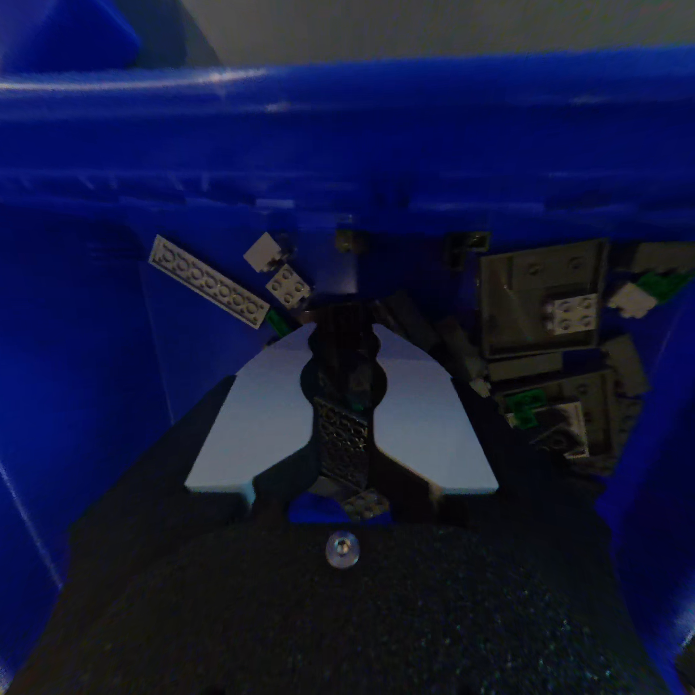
closer to viewer the long grey plate at <209, 281> vs the blue bin at <338, 158>: the blue bin
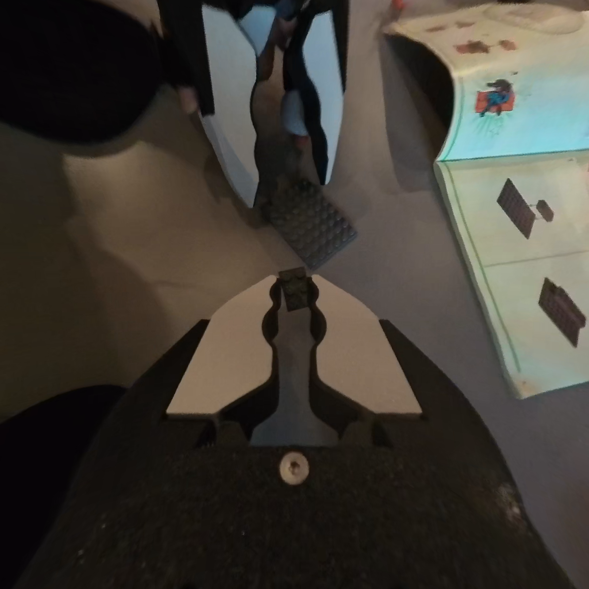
closer to viewer the small dark brick at <294, 291> vs pixel <407, 373>: pixel <407, 373>
